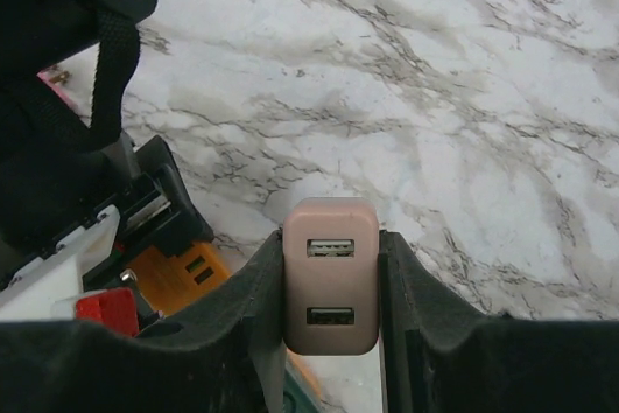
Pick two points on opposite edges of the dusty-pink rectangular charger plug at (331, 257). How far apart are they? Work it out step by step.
Actual size ≈ 4.2 cm
Opposite edges: (331, 198), (331, 354)
Size in the image = 354 − 198 = 156 px
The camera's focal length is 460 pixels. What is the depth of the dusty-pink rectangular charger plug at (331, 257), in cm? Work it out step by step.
Depth = focal length × actual size ÷ size in the image = 460 × 4.2 ÷ 156 = 12.4 cm
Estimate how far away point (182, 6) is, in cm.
36.8
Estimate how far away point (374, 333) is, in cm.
12.3
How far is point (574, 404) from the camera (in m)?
0.034
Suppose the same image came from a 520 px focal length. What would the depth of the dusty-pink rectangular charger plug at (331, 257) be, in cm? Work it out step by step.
Depth = focal length × actual size ÷ size in the image = 520 × 4.2 ÷ 156 = 14.0 cm
